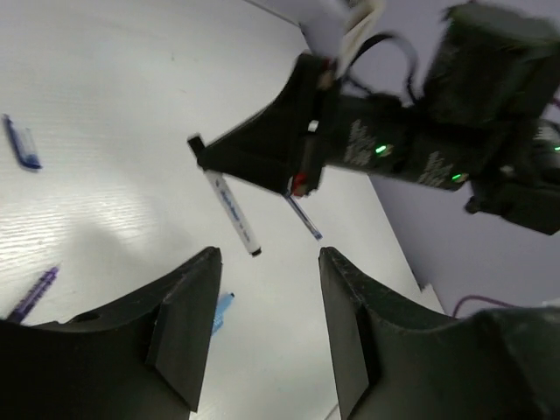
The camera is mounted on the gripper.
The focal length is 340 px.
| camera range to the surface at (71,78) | 335 mm |
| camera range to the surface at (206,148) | 277 mm |
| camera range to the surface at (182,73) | 460 mm |
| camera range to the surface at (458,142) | 229 mm |
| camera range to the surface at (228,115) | 499 mm |
